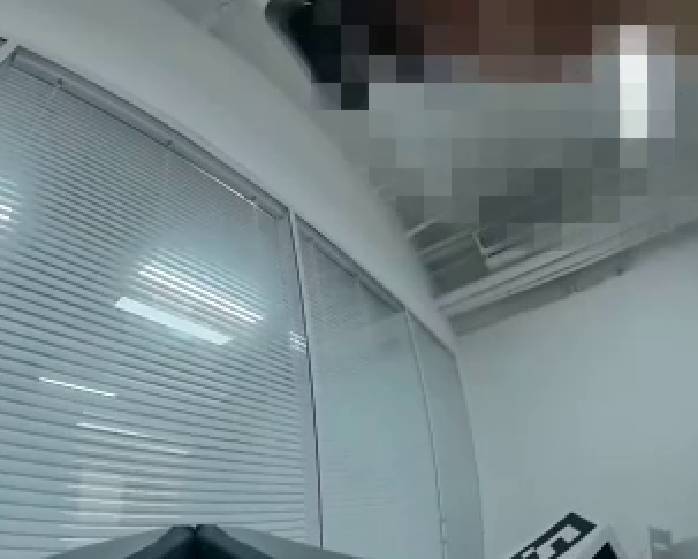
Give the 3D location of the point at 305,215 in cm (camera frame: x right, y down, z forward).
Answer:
(-17.4, -27.3, 151.6)

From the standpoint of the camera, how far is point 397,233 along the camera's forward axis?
3.019m

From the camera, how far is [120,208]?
69.8 cm

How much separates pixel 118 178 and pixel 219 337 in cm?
47.6

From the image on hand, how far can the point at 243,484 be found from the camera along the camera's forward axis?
65.1 cm

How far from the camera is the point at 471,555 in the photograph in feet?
6.527

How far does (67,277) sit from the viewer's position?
505mm

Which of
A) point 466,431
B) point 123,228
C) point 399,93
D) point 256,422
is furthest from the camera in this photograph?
point 466,431

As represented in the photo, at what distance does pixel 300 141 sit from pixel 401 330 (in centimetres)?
117.9

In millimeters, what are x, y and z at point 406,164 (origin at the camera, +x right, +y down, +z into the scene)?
(448, -851, 2795)

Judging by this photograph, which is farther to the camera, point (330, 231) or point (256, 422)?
point (330, 231)

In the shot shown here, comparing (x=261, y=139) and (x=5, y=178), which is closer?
(x=5, y=178)

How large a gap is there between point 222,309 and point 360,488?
73.8 centimetres

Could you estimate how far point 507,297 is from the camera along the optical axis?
3.497 metres

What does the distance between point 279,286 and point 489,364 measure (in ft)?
8.696

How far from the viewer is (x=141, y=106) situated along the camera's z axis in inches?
34.84

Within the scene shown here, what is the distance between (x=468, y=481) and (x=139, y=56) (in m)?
3.017

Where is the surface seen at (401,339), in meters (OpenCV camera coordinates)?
(0.296, 0.318, 2.003)

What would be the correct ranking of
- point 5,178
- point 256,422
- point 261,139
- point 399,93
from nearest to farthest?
point 5,178, point 256,422, point 261,139, point 399,93

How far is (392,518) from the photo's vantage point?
3.837ft

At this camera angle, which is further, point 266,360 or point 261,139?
point 261,139

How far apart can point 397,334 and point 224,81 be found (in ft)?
4.974

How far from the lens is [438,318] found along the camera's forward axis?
122.55 inches
